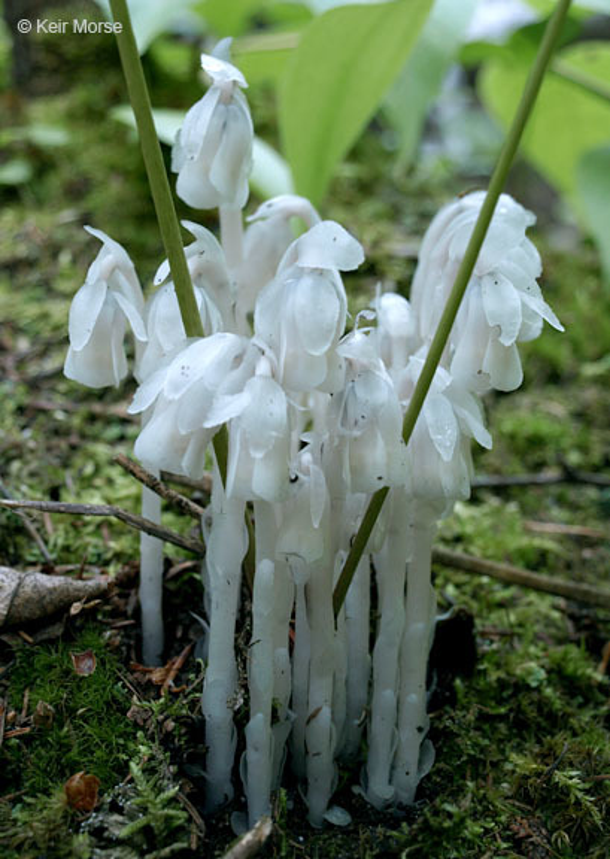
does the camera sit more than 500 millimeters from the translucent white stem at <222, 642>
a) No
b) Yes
a
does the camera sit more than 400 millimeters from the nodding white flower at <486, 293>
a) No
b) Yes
a
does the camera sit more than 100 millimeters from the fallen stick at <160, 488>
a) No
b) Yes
b
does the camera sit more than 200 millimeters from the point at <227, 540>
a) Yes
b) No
a
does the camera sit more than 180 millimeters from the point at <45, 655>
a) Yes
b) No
a
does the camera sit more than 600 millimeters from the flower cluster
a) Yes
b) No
b
